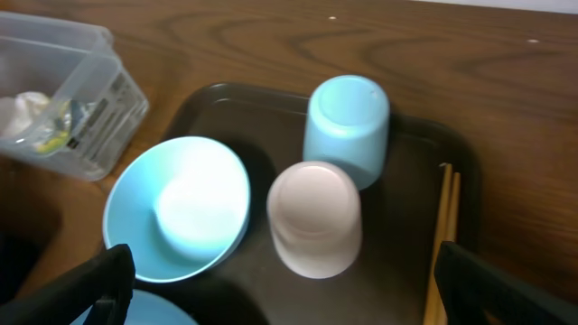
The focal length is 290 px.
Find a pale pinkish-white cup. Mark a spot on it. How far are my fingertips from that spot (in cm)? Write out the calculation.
Where the fingertips would meet: at (285, 268), depth ≈ 9.5 cm
Pale pinkish-white cup: at (313, 206), depth ≈ 17.7 cm
Forward = object depth - fingertip depth = 17.7 - 9.5 = 8.2 cm
Right of the fingertips ≈ 1.7 cm
Down from the fingertips ≈ -0.8 cm
Total distance = √(forward² + right² + down²) = √(8.2² + 1.7² + (-0.8)²) = 8.4 cm
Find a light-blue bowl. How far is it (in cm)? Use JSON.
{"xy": [177, 208], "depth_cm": 27.8}
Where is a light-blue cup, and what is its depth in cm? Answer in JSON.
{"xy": [348, 112], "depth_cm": 20.6}
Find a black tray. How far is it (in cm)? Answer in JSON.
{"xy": [249, 292], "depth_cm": 23.8}
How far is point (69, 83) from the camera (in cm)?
24.2
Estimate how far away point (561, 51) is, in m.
0.311
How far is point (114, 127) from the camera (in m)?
0.294
